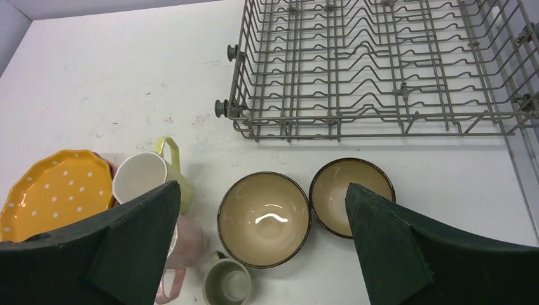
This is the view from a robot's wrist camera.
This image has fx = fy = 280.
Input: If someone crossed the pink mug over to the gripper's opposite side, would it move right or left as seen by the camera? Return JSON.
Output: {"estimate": "right"}
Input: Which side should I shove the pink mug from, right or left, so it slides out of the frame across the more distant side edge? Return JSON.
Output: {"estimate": "left"}
